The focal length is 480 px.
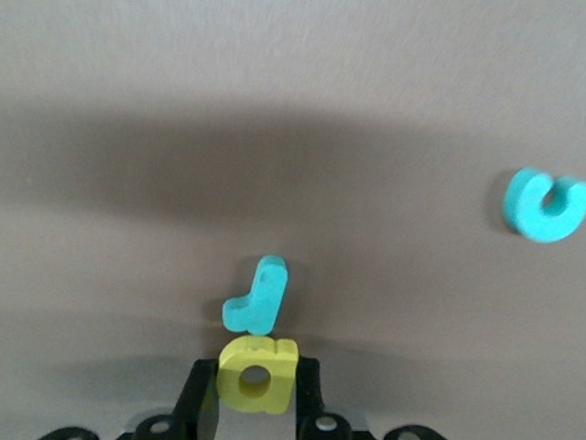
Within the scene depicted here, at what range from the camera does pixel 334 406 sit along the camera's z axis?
17.5 cm

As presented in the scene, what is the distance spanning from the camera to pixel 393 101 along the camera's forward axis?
0.14 meters

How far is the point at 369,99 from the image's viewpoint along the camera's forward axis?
141mm

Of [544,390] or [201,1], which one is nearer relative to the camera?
[201,1]

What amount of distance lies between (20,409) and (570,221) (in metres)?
0.19

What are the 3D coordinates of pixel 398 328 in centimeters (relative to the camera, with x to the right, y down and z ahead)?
(3.6, 3.7, 16.8)

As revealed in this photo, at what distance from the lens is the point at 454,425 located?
18.5 centimetres

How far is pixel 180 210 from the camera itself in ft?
0.48

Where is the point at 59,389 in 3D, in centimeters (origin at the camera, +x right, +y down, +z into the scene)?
(-7.8, 5.6, 16.0)

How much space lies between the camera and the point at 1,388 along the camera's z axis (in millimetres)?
157

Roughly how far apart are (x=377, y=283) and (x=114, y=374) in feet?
0.30

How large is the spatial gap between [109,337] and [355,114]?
105 millimetres

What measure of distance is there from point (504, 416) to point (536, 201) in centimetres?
8.9

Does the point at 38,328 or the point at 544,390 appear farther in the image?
the point at 544,390

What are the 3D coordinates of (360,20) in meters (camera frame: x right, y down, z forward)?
(0.019, -0.056, 0.134)

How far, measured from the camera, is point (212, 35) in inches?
5.14

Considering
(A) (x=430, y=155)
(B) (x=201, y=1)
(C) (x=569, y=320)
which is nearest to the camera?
(B) (x=201, y=1)

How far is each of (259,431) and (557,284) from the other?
11.8 cm

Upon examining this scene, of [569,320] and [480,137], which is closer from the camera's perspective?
[480,137]

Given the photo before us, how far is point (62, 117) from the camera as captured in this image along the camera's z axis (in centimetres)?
13.2

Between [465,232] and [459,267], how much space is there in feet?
0.04

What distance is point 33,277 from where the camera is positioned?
0.15 meters

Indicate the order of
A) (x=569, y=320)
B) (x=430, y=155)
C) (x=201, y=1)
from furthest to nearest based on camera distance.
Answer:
(x=569, y=320) > (x=430, y=155) > (x=201, y=1)
